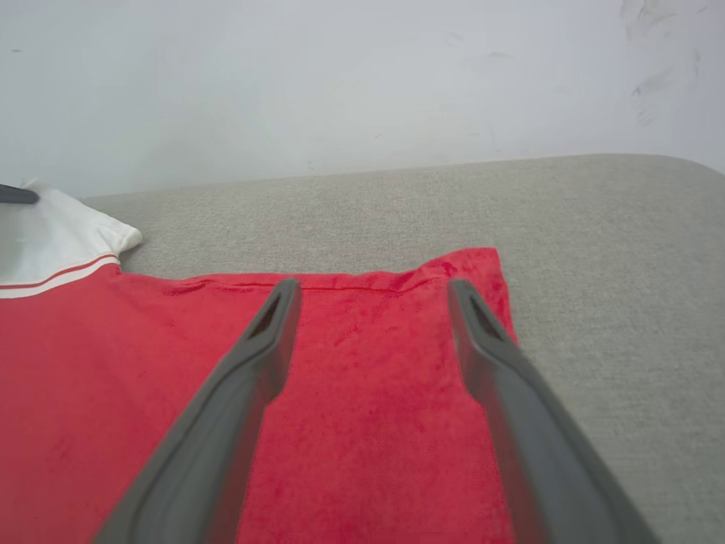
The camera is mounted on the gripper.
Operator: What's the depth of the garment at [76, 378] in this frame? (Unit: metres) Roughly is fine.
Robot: ~0.22 metres
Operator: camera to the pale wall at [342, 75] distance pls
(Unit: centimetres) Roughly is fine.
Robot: ~49 centimetres
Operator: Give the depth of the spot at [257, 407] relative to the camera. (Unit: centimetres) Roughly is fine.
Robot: ~8 centimetres
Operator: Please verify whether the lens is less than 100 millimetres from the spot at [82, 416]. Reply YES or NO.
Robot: NO
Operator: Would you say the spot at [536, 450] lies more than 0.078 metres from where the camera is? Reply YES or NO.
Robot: NO
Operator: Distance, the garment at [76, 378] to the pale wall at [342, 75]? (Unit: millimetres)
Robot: ~445 millimetres
